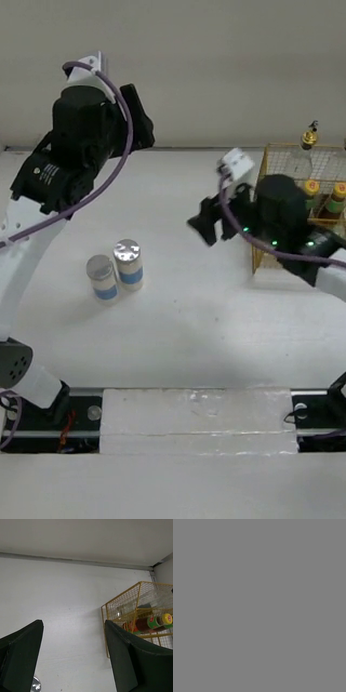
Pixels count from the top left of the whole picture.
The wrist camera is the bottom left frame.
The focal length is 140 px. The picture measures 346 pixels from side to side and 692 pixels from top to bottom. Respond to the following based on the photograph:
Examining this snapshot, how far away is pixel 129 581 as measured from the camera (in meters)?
0.736

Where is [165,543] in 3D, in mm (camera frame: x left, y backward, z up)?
(-365, -666, 286)

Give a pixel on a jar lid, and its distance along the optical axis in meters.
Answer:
(35, 685), 0.304 meters

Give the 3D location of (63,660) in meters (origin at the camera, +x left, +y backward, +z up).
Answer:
(0.080, -0.487, -0.193)

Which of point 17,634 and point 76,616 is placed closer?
point 17,634

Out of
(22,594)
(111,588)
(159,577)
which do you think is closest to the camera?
(22,594)

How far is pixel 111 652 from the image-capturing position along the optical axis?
0.121m

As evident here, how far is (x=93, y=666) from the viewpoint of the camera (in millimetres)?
522

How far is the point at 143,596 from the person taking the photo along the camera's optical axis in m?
0.464

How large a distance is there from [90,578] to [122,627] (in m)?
0.254

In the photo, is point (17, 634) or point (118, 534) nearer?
point (17, 634)

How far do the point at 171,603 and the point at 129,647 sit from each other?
0.455 metres

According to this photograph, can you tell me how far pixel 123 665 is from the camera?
0.286 ft

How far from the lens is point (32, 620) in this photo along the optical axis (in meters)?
0.486

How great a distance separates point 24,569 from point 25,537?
11.4 cm

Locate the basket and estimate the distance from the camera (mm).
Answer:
(121, 609), 565 mm

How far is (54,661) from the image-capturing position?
0.474 m

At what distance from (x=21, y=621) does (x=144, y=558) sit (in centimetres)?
67.6

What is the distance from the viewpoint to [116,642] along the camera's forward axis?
102 millimetres
